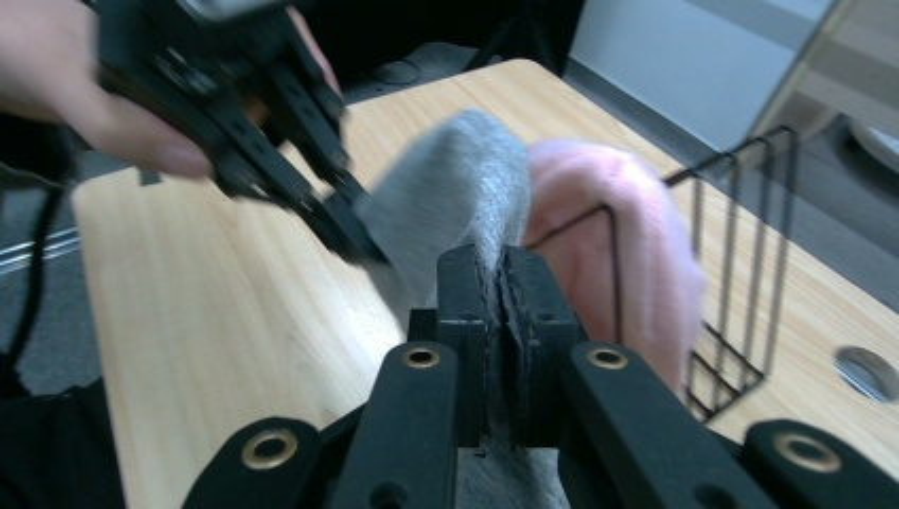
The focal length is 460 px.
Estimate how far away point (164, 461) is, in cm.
30.3
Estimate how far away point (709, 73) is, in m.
1.362
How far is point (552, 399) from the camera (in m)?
0.077
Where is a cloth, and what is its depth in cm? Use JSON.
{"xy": [588, 174], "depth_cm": 21.7}
